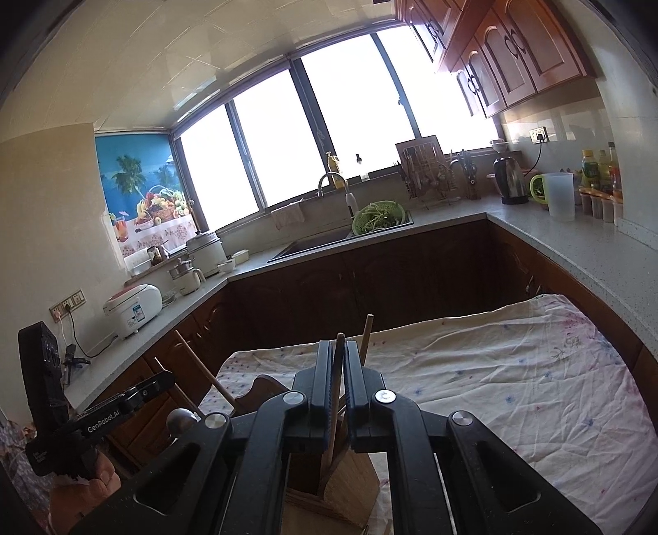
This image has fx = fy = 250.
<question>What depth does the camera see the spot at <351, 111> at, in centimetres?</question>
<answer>About 153.4 centimetres from the camera.</answer>
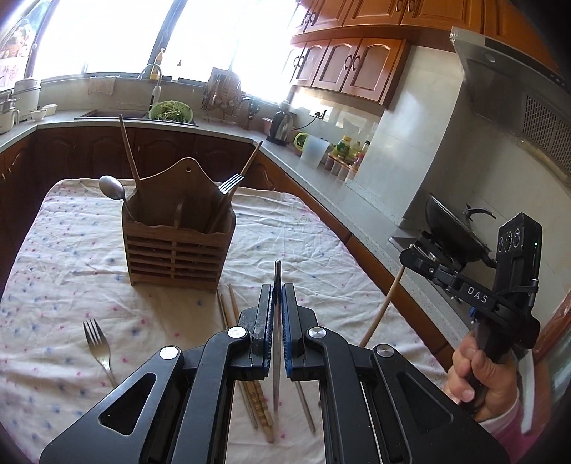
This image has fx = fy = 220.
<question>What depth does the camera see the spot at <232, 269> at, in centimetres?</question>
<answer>About 39.8 centimetres from the camera.</answer>
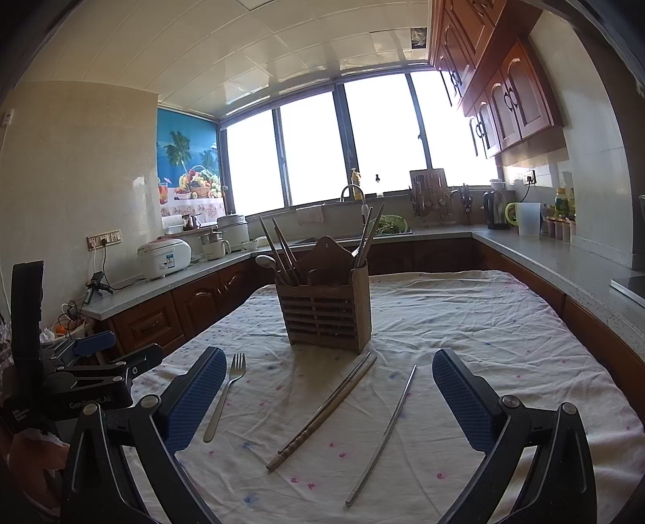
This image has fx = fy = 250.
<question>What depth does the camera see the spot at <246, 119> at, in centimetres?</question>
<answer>About 216.5 centimetres from the camera.</answer>
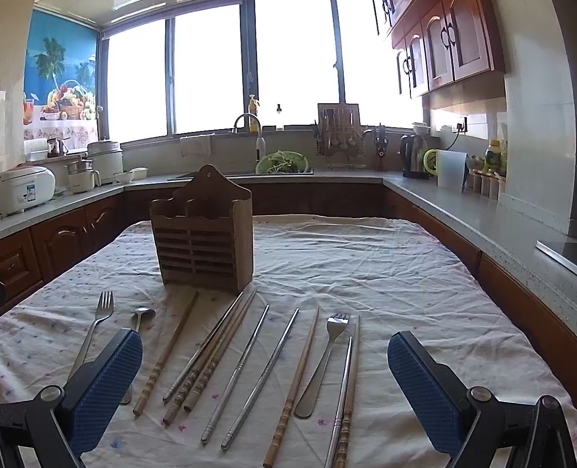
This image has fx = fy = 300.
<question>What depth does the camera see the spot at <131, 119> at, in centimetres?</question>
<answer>About 211.6 centimetres from the camera.</answer>
